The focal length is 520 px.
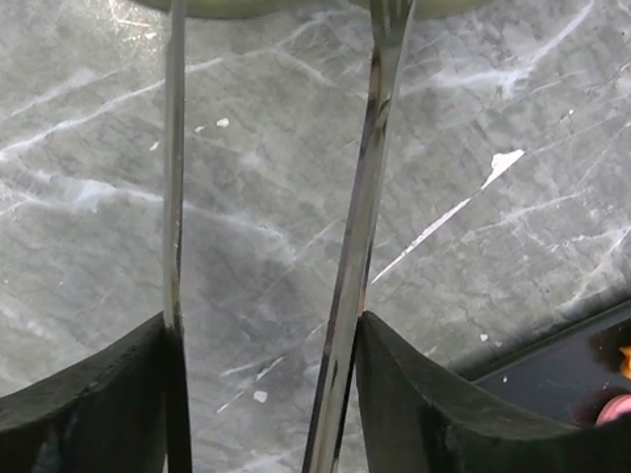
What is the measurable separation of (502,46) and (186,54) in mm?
143

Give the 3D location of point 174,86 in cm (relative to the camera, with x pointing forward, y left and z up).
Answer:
(20.3, 5.6, 5.9)

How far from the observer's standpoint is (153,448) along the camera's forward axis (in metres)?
0.114

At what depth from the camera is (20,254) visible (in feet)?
0.651

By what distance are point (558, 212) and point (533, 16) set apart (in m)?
0.096

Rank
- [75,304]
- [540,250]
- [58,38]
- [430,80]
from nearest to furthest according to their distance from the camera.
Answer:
[58,38]
[75,304]
[430,80]
[540,250]

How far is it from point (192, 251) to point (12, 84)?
9.3 centimetres

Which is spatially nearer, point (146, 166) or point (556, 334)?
point (146, 166)

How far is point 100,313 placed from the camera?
21.3cm

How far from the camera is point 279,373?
0.245 metres

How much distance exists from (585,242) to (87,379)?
0.880ft

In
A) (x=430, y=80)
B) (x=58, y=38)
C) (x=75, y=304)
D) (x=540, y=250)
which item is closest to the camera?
(x=58, y=38)

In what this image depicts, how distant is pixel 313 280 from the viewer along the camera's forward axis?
24.0cm

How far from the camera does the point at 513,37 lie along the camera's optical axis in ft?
0.800

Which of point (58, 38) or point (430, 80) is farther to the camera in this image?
point (430, 80)

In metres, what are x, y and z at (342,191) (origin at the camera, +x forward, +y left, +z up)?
(0.235, -0.012, 0.020)

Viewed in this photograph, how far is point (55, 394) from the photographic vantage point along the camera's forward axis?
0.270ft

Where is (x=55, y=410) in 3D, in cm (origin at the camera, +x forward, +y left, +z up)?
(7.4, 3.9, -2.6)

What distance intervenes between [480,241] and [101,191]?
0.179m

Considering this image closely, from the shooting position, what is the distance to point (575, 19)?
9.90 inches

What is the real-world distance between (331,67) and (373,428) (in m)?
0.156

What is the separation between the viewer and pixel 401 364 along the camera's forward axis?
0.101 meters
